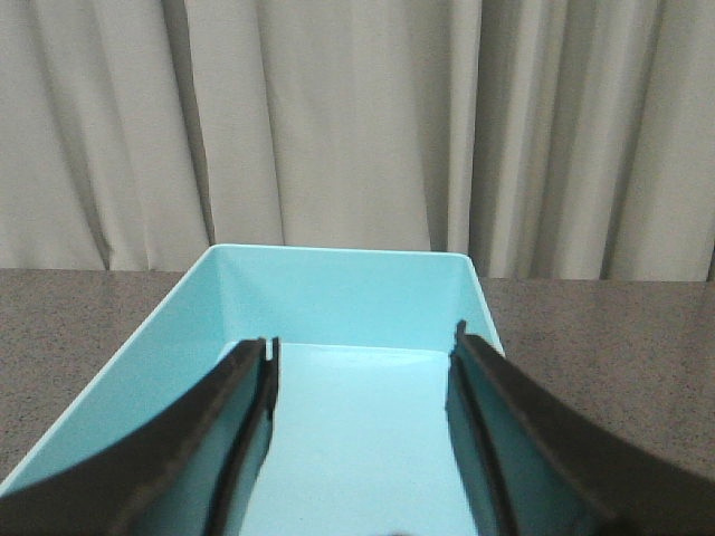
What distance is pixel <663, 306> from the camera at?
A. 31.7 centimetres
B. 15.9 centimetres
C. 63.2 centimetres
C.
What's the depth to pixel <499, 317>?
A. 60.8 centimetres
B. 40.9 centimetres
A.
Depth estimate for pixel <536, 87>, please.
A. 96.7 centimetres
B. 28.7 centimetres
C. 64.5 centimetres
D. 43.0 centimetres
C.
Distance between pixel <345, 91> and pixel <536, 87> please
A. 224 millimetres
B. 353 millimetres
A.
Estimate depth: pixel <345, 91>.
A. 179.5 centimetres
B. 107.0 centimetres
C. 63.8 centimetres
C.
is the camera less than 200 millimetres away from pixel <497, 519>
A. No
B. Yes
B.
